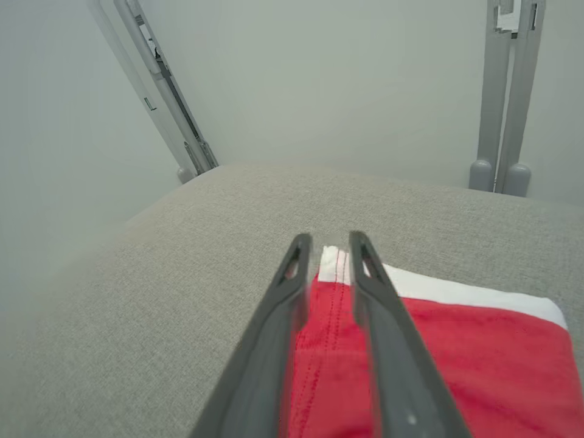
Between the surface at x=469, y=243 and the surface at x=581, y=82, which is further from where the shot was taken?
The surface at x=581, y=82
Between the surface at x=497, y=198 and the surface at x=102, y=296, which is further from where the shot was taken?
The surface at x=102, y=296
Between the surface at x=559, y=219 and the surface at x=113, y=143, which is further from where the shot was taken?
The surface at x=113, y=143
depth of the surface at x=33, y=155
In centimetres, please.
Roughly 72.9 centimeters
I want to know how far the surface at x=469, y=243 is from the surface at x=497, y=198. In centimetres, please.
Roughly 9.5 centimeters
